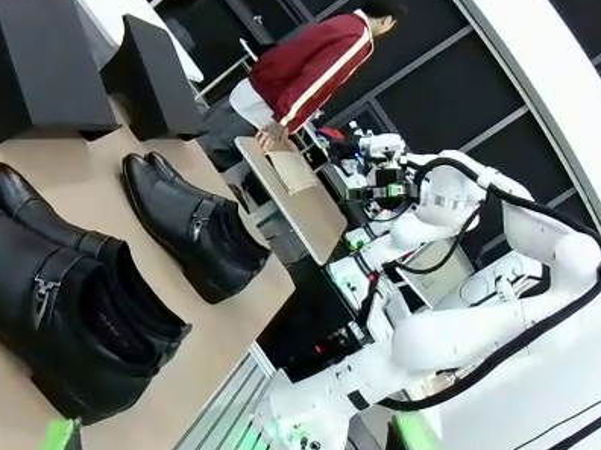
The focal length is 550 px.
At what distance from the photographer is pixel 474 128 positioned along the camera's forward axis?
4467 millimetres

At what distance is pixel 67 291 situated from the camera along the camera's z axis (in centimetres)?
41.0

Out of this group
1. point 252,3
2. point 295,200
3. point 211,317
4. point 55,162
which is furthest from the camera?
point 252,3

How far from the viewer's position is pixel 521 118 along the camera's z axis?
4.354m

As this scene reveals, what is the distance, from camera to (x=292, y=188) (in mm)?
2338

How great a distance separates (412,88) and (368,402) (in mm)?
3879

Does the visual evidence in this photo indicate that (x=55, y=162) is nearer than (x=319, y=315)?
Yes

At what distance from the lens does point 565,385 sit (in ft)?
11.671

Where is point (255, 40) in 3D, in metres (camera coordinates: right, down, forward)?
(-0.367, -1.646, 4.694)

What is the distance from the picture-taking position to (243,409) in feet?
3.240

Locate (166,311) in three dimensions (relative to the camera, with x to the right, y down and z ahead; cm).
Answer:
(-13.2, 8.4, 52.5)

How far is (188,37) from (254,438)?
4133 mm

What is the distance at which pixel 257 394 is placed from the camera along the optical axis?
1.068 meters

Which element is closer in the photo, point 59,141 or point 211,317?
point 59,141

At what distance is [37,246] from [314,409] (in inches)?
28.89

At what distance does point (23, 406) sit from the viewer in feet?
1.313

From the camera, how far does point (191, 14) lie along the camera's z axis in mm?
4714

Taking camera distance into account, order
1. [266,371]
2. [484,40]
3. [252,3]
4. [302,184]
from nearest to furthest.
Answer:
[266,371]
[302,184]
[484,40]
[252,3]

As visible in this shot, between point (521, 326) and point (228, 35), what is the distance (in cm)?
435.6

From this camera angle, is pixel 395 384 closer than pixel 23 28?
No

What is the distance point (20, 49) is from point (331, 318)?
1.714 metres

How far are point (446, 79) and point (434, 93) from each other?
0.158m

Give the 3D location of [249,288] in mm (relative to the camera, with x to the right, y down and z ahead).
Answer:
(-93, 117, 1003)
